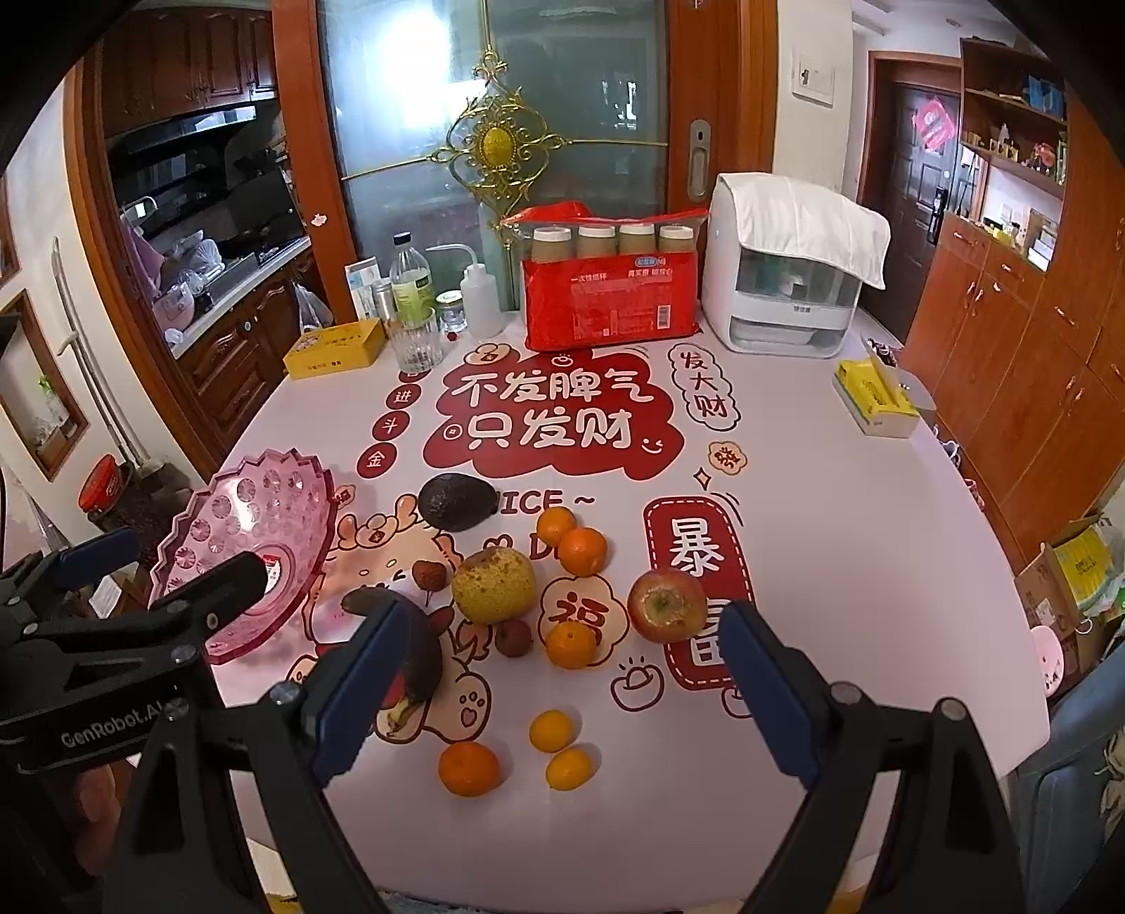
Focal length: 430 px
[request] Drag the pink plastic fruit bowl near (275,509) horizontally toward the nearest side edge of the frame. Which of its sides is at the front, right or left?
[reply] left
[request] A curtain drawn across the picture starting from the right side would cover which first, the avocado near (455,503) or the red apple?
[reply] the red apple
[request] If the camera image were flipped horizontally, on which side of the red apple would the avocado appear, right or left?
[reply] right
